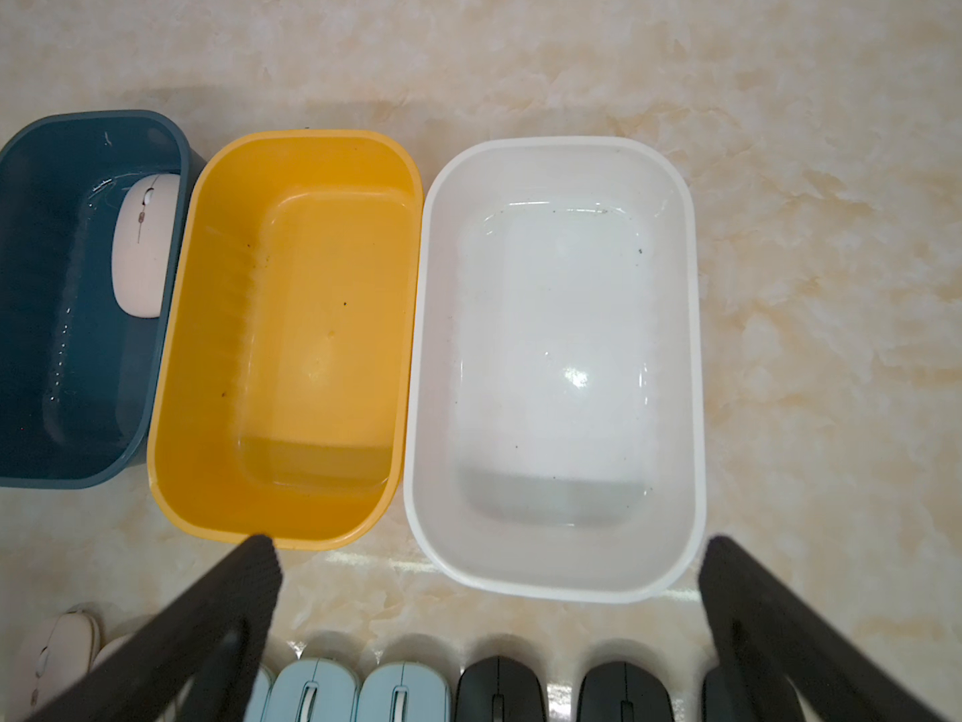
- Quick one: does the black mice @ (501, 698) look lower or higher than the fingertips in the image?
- In the image, the black mice @ (501, 698) appears lower than the fingertips.
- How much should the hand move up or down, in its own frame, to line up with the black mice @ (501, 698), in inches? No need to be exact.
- The gripper's vertical error to the black mice @ (501, 698), expressed in its own frame, is 9 in down.
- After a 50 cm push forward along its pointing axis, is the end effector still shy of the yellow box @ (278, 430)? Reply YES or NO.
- NO
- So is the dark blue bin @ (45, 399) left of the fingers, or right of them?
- The dark blue bin @ (45, 399)? left.
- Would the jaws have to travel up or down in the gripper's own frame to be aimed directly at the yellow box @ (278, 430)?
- To aim directly at the yellow box @ (278, 430), the end effector must shift, in its own frame, down.
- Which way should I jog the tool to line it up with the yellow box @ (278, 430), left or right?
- From what I can see, left.
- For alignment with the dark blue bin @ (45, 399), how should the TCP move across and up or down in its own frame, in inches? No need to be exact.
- Move the gripper 14 in to the left and 5 in down.
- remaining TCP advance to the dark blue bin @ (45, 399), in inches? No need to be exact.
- 9 in.
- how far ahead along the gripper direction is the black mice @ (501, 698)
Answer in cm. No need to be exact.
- That'd be 8 cm.
